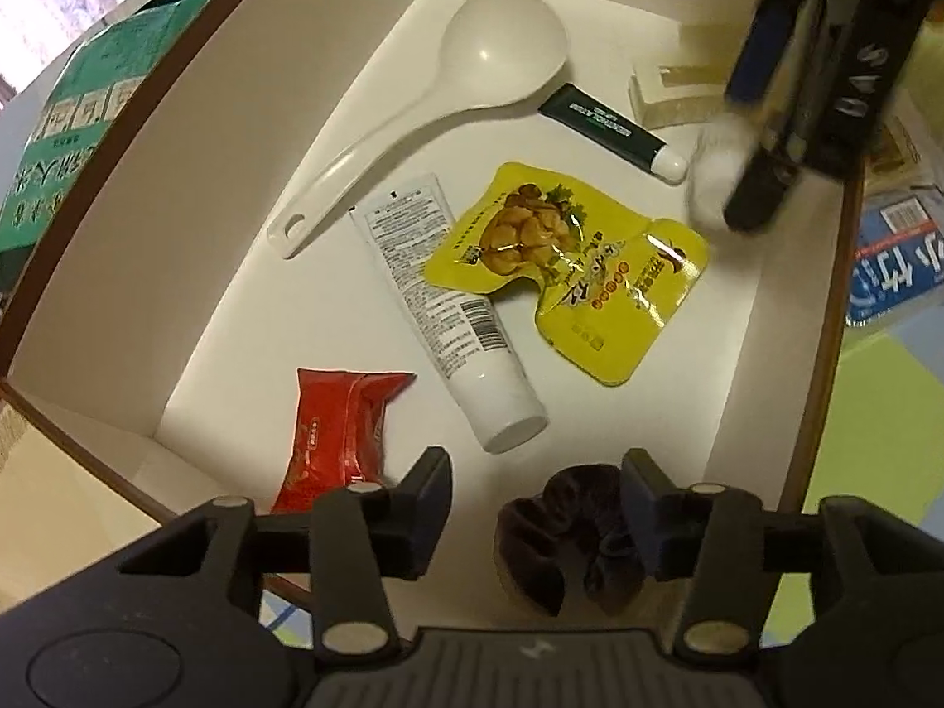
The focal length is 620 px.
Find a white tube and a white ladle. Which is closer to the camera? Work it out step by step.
White tube: at (450, 314), depth ≈ 25.3 cm
White ladle: at (467, 65), depth ≈ 31.1 cm
Depths: 25.3 < 31.1
Answer: white tube
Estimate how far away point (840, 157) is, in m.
0.16
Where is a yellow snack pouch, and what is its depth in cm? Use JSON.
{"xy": [567, 255], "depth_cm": 26.9}
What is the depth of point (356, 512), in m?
0.09
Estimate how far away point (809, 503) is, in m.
0.24
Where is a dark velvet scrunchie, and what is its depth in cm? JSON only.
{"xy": [567, 554], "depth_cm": 20.9}
